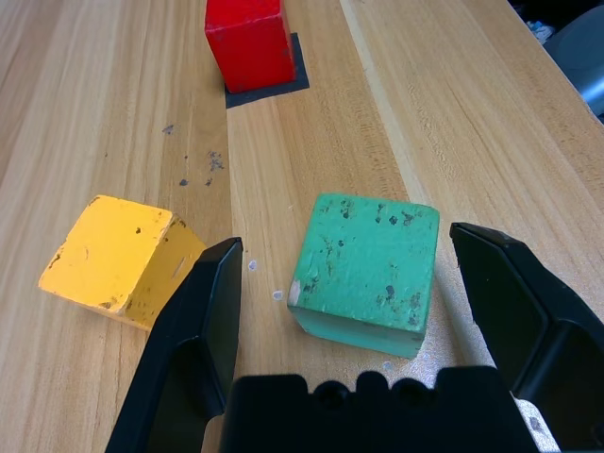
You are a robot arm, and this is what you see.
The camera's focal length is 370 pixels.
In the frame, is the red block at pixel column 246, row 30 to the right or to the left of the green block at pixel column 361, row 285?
left
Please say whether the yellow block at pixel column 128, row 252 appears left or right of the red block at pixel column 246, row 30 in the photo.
left
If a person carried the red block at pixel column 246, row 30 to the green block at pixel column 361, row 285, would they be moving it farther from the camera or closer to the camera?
closer
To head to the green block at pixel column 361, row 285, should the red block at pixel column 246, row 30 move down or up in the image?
down
